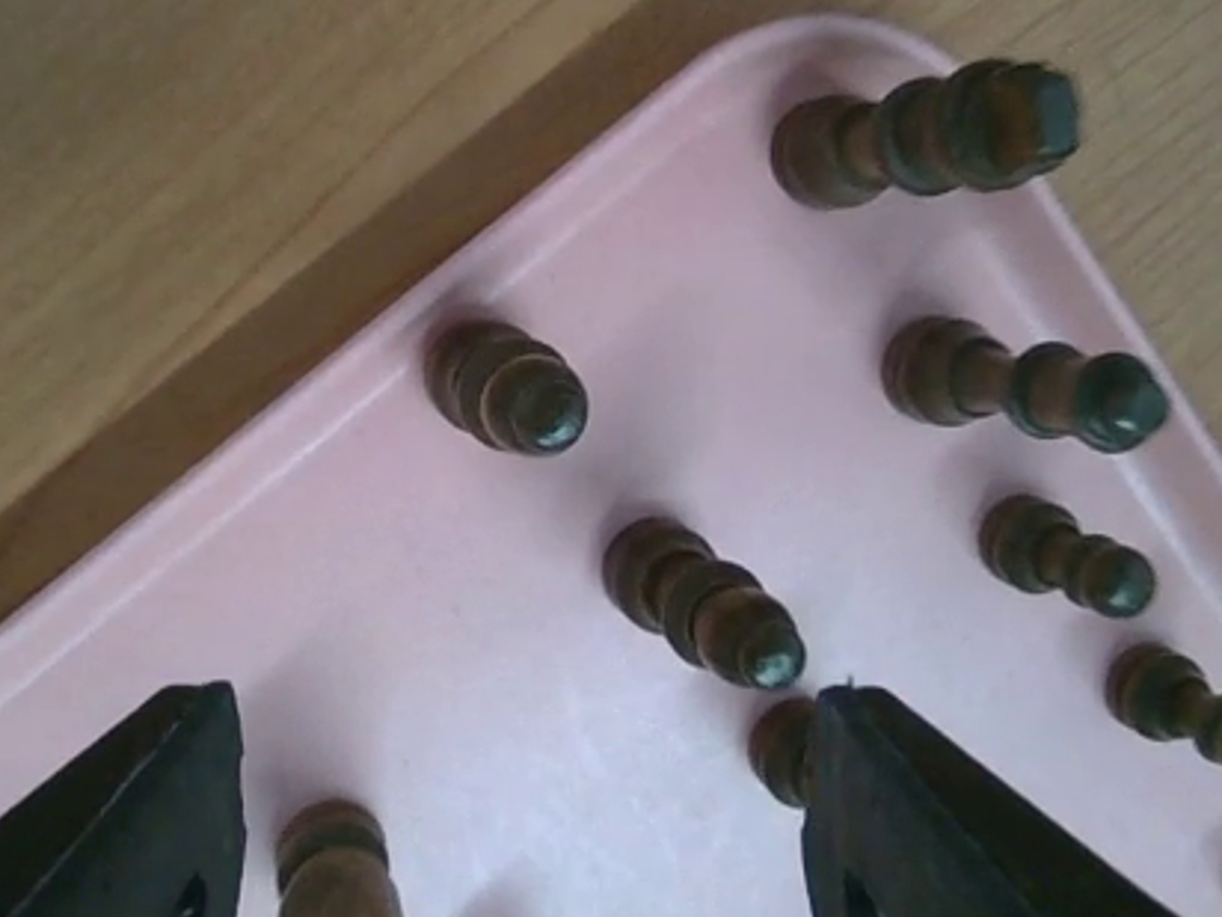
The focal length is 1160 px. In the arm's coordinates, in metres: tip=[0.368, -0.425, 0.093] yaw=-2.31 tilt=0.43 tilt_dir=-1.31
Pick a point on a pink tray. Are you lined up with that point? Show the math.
Pink tray: pixel (390, 586)
Where the gripper would land: (400, 537)
Error right in the picture ≈ -0.002 m
Error up in the picture ≈ -0.007 m
Picture right, in the arm's axes = (cos(yaw), sin(yaw)) = (cos(-2.31), sin(-2.31)) = (-0.674, -0.739)
Picture up, in the arm's axes = (-sin(yaw), cos(yaw)) = (0.739, -0.674)
Move = error right · picture right + error up · picture up = -0.002 · (-0.674, -0.739) + (-0.007) · (0.739, -0.674) = (-0.004, 0.006) m
Goal = tip + move = (0.368, -0.425) + (-0.004, 0.006) = (0.364, -0.419) m
Length of the move = √((-0.004)² + 0.006²) = 0.007 m
Lined up (within 0.02 m)? 0.007 < 0.02, so yes
